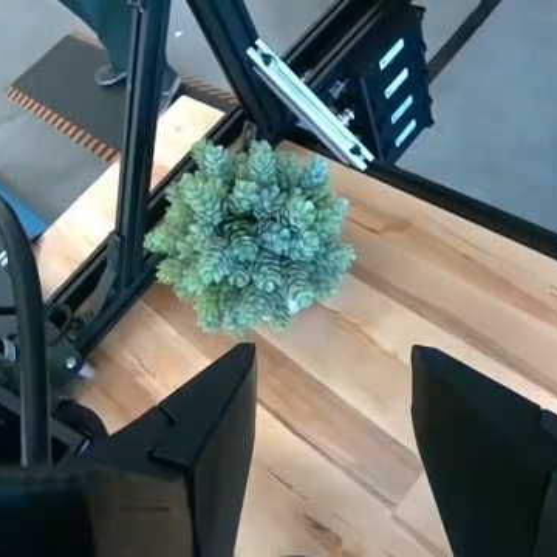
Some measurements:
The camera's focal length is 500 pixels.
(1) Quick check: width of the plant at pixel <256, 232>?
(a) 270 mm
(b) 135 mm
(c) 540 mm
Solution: b
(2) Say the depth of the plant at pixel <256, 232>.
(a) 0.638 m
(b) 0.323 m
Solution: b
